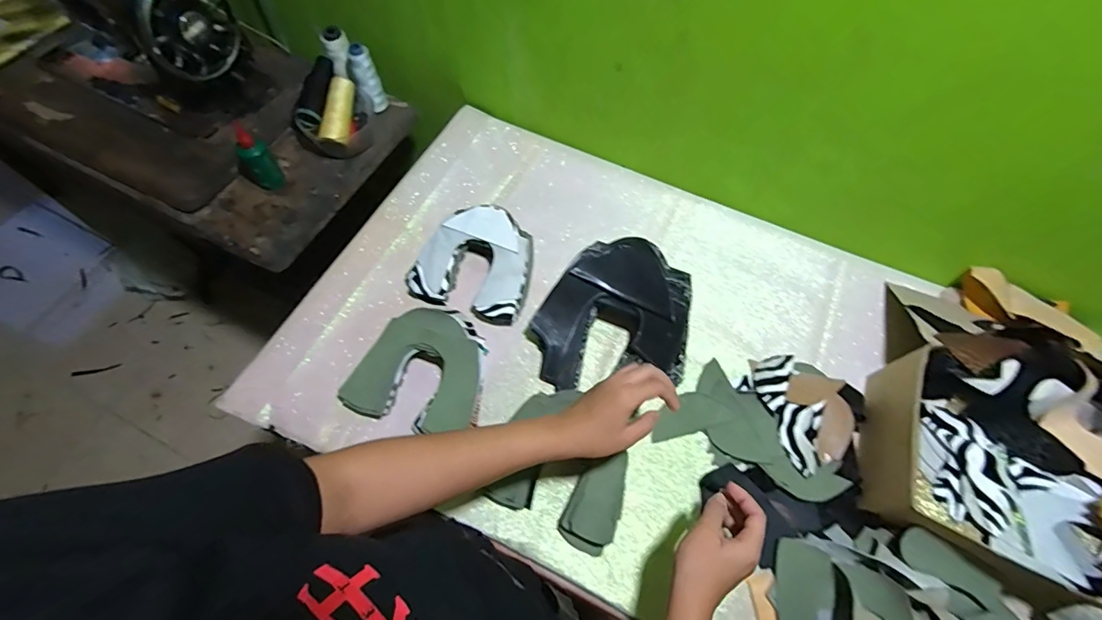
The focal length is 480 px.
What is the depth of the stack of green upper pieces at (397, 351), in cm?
62.1
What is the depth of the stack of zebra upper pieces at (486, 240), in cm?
68.7
